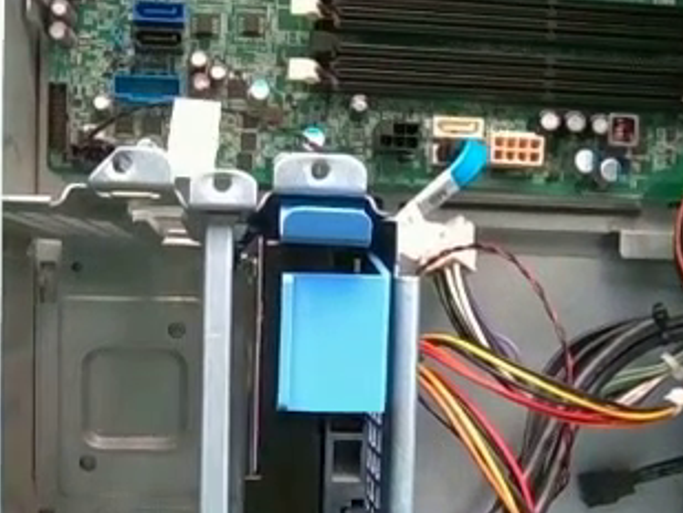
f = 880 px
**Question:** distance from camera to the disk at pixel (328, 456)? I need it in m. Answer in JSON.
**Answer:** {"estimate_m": 0.166}

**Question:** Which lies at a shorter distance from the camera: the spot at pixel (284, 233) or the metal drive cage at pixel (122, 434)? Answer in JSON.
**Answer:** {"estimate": "spot at pixel (284, 233)"}

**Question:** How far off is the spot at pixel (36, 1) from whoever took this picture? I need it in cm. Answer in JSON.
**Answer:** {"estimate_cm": 28.4}

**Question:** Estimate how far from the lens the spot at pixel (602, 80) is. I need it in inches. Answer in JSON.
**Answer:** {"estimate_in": 12.4}

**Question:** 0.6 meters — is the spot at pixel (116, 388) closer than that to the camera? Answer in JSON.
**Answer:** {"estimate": true}

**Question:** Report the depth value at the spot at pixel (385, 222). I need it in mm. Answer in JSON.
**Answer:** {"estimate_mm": 177}

